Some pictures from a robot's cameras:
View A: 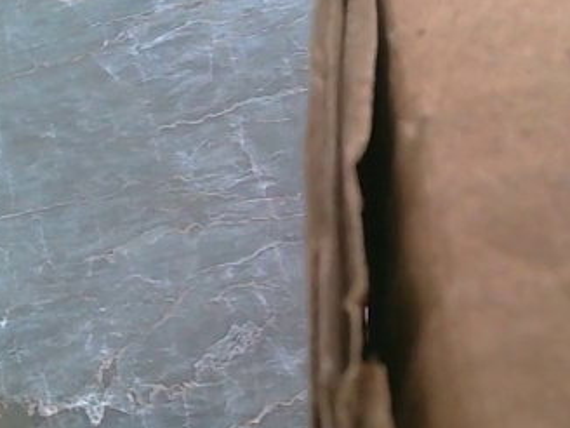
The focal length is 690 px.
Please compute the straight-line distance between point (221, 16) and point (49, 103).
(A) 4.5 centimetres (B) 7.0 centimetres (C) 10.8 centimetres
B
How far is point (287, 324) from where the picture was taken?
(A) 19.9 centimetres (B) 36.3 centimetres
A
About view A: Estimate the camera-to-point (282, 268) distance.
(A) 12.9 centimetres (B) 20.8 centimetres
B
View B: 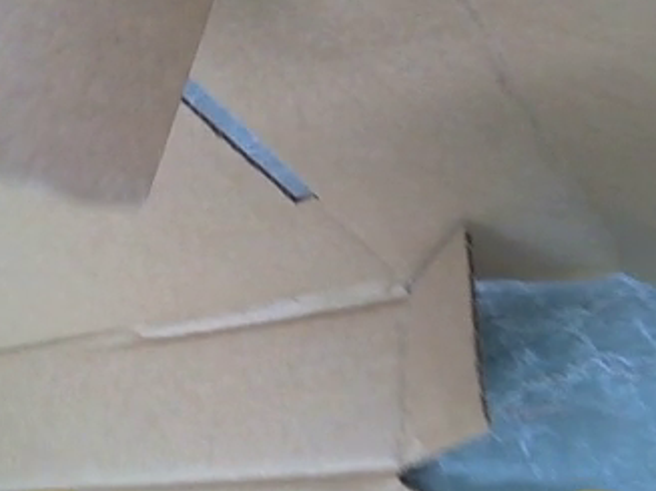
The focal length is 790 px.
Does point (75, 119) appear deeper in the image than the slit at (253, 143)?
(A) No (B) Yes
A
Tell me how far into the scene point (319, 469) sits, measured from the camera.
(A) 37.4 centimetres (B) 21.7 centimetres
B
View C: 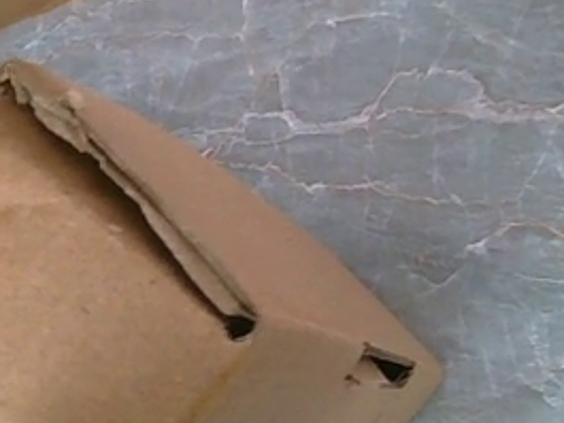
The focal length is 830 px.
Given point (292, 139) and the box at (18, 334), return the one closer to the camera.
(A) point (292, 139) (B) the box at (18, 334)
B
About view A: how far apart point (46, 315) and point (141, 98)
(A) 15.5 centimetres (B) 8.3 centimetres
B
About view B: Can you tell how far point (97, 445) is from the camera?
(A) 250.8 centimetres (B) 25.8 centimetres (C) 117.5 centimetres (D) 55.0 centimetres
B
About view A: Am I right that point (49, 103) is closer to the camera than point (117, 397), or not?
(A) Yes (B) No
B
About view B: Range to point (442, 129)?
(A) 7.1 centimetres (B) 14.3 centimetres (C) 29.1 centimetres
B
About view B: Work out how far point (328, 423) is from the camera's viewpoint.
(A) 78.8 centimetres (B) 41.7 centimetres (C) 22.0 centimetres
C
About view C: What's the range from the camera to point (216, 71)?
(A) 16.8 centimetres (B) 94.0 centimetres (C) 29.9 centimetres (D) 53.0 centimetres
C
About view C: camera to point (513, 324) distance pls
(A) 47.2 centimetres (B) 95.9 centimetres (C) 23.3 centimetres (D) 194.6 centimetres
C
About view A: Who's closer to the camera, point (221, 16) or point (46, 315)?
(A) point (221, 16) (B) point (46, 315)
B
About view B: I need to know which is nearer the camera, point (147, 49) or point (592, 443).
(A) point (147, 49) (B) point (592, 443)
A
